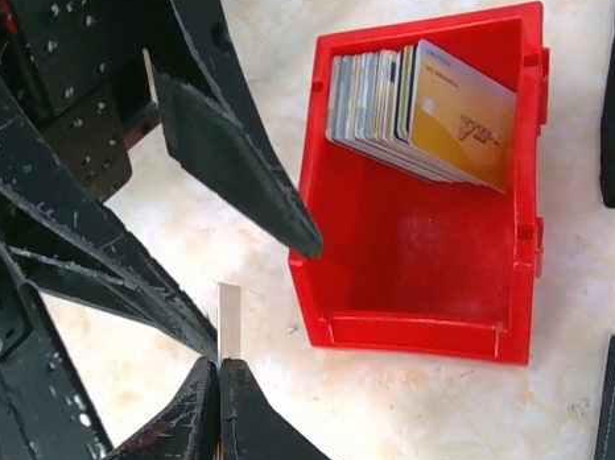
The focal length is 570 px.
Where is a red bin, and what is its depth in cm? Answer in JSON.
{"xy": [415, 285], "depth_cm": 35.7}
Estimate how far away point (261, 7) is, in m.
0.464
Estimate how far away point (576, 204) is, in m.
0.326
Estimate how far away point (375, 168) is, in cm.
38.6
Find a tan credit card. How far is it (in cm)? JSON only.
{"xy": [462, 115], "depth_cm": 31.5}
